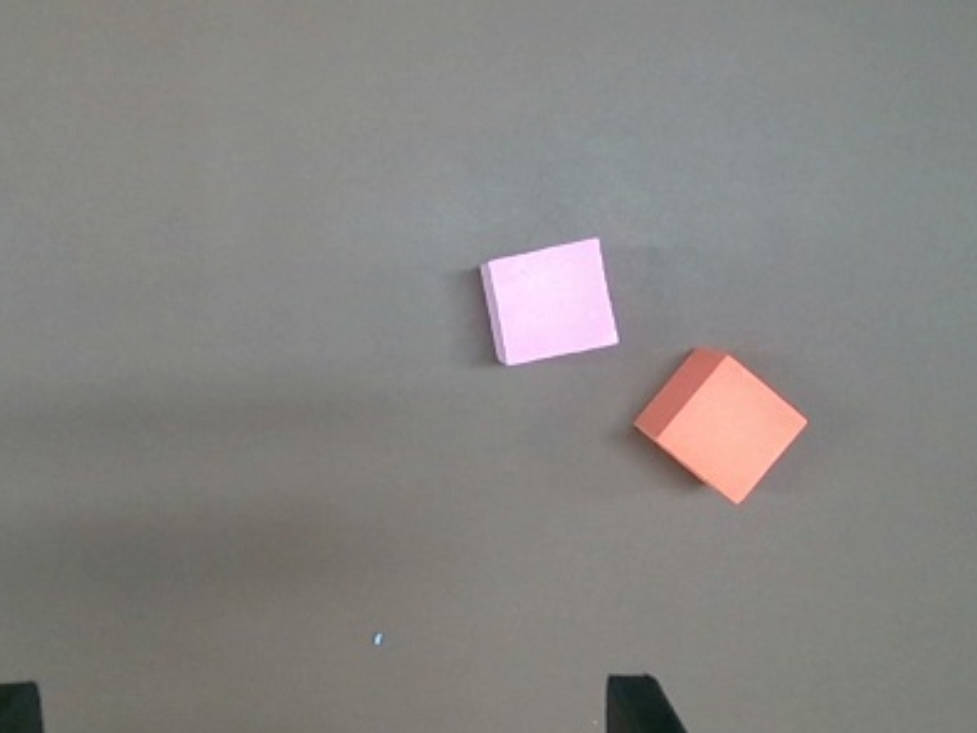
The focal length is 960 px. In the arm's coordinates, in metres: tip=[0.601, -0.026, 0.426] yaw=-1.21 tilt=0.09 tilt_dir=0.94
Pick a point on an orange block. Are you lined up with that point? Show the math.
Orange block: pixel (714, 415)
Going straight down, the gripper lands at: (400, 417)
Gap right in the image ≈ 0.175 m
Gap up in the image ≈ 0.005 m
Image right, in the arm's axes = (cos(yaw), sin(yaw)) = (cos(-1.21), sin(-1.21)) = (0.353, -0.936)
Image up, in the arm's axes = (-sin(yaw), cos(yaw)) = (0.936, 0.353)
Move = gap right · image right + gap up · image up = 0.175 · (0.353, -0.936) + 0.005 · (0.936, 0.353) = (0.066, -0.162) m
Goal = tip + move = (0.601, -0.026) + (0.066, -0.162) = (0.667, -0.188) m
Length of the move = √(0.066² + (-0.162)²) = 0.175 m
Lined up (within 0.02 m)? 0.175 ≥ 0.02, so no
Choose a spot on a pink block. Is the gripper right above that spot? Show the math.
Pink block: pixel (548, 304)
Going straight down, the gripper lands at: (400, 417)
Gap right in the image ≈ 0.085 m
Gap up in the image ≈ 0.069 m
Image right, in the arm's axes = (cos(yaw), sin(yaw)) = (cos(-1.21), sin(-1.21)) = (0.353, -0.936)
Image up, in the arm's axes = (-sin(yaw), cos(yaw)) = (0.936, 0.353)
Move = gap right · image right + gap up · image up = 0.085 · (0.353, -0.936) + 0.069 · (0.936, 0.353) = (0.095, -0.055) m
Goal = tip + move = (0.601, -0.026) + (0.095, -0.055) = (0.696, -0.081) m
Length of the move = √(0.095² + (-0.055)²) = 0.110 m
Lined up (within 0.02 m)? 0.110 ≥ 0.02, so no
